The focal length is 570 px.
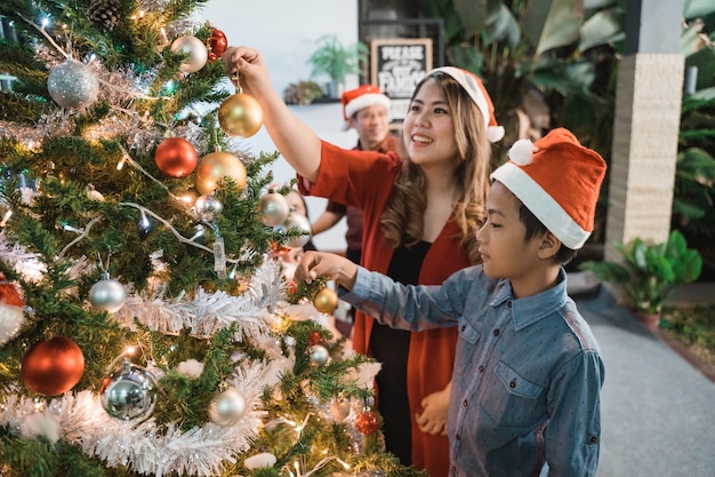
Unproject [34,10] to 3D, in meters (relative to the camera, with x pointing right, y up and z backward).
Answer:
(-0.56, 0.40, -0.99)

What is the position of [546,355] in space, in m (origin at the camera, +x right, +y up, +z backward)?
(0.42, -0.26, -1.25)

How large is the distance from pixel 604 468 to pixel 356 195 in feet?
6.54

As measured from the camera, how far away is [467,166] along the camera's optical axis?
5.71 feet

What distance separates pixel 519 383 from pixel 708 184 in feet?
16.6

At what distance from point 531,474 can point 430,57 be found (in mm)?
4674

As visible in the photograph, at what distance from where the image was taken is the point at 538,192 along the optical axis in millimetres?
1272

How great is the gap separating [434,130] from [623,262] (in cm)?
380

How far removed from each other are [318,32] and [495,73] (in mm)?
2096

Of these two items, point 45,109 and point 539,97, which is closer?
point 45,109

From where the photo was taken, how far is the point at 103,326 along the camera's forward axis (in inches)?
33.4

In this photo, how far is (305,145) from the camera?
159 centimetres

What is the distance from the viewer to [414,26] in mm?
6320

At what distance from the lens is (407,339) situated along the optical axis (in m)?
1.76

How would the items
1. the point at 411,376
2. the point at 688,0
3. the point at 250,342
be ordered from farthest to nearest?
the point at 688,0, the point at 411,376, the point at 250,342

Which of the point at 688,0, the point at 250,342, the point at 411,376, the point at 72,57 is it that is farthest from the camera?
the point at 688,0

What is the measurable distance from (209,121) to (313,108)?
438 centimetres

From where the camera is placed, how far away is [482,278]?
1.53 m

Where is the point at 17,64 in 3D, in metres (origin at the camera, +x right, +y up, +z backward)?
(-0.59, 0.30, -0.99)

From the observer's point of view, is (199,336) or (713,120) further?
(713,120)

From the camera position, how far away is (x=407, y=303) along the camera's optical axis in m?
1.55

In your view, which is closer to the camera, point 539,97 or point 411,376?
point 411,376

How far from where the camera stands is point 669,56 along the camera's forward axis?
4523 mm
